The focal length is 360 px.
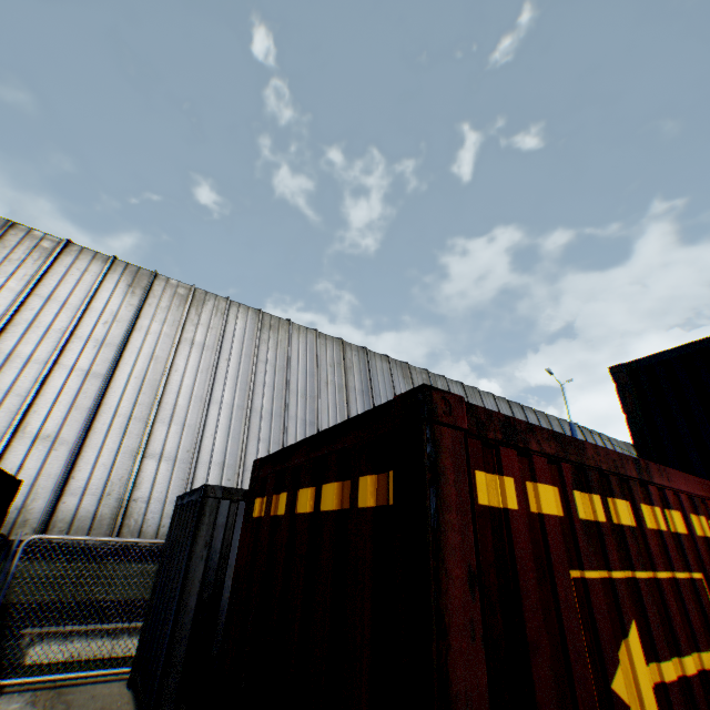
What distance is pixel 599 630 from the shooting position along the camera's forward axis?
1.88m

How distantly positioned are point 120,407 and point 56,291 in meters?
4.62

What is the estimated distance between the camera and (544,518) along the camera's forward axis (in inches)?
77.7

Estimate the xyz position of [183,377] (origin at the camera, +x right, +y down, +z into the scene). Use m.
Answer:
(-5.88, 0.78, 12.18)

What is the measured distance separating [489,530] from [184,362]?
501 inches

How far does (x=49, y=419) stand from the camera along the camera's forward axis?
9.42 m

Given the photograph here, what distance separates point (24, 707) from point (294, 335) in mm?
12856

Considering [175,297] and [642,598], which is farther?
[175,297]

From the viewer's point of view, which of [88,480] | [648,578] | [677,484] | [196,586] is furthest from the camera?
[88,480]

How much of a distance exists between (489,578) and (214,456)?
11095 mm

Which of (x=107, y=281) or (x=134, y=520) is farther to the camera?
(x=107, y=281)

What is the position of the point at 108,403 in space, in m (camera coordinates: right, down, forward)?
(-7.25, 1.42, 10.43)

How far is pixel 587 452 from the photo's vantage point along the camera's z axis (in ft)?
8.13

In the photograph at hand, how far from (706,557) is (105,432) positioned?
1216 centimetres

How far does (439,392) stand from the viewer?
71.2 inches

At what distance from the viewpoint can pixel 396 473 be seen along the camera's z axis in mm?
1744

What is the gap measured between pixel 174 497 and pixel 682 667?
10747mm

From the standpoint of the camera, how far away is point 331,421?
14648 mm

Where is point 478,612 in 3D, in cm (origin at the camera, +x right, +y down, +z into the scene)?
(50, 104, 144)

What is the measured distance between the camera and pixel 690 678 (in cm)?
216

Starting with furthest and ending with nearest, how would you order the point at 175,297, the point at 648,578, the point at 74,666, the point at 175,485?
the point at 175,297
the point at 175,485
the point at 74,666
the point at 648,578

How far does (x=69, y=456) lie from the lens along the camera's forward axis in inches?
362

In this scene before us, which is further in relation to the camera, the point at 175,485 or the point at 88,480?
the point at 175,485
